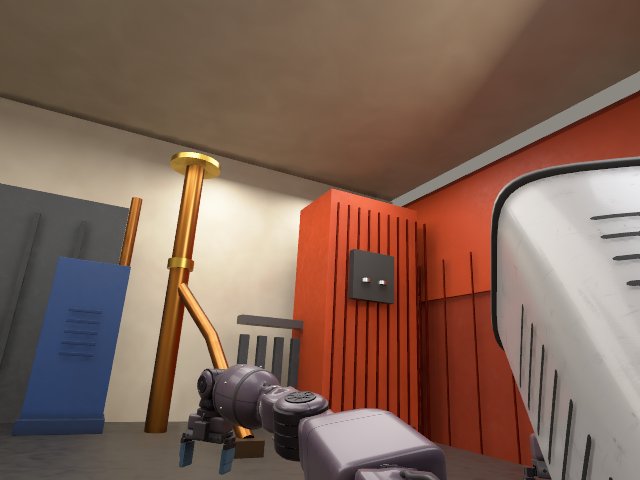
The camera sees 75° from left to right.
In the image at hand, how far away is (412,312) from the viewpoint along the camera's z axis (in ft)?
10.287

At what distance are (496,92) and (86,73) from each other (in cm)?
263.7

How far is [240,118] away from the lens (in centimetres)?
308.7

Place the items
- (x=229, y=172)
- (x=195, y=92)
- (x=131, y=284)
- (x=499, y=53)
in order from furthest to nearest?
(x=229, y=172)
(x=131, y=284)
(x=195, y=92)
(x=499, y=53)

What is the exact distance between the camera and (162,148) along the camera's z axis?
3403 millimetres

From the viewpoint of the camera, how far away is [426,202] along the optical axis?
362.3 centimetres

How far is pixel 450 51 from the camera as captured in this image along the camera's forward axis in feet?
7.667

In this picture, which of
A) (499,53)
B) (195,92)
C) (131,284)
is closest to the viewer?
(499,53)

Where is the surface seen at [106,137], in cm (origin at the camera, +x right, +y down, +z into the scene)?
(-165.3, -79.4, 321.9)

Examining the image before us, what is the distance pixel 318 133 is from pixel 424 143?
0.843 meters

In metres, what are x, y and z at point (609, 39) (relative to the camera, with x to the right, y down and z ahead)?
(1.529, -1.059, 2.197)

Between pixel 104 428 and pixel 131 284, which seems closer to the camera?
pixel 104 428

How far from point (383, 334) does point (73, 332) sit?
6.302 feet

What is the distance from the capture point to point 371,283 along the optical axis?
9.629 feet

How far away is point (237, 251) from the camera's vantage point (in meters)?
3.489

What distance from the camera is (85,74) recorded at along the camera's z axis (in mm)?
2694

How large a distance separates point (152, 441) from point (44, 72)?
7.894 feet

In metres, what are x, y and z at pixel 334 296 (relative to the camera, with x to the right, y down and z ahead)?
(0.099, 0.386, 2.843)

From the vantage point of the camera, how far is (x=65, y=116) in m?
3.119

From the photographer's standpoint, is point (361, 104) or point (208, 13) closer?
point (208, 13)

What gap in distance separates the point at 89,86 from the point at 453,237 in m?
2.830

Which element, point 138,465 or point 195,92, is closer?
point 138,465

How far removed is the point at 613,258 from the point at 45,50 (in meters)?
3.113
